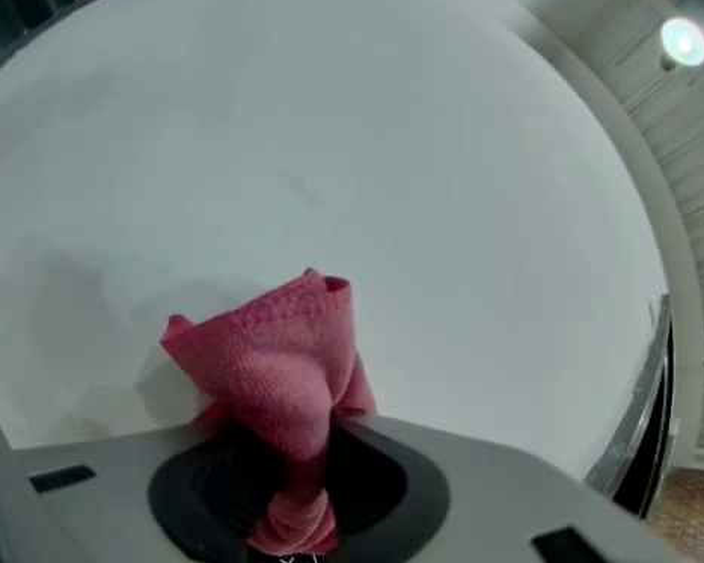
- depth reading for the bunched pink cloth at (281, 356) (inches): 2.1
- range offset point (493, 181) behind point (305, 147) (inches): 2.0
- range to point (315, 255) (inches): 4.5
- point (315, 255) distance from point (305, 147) (inches): 3.0
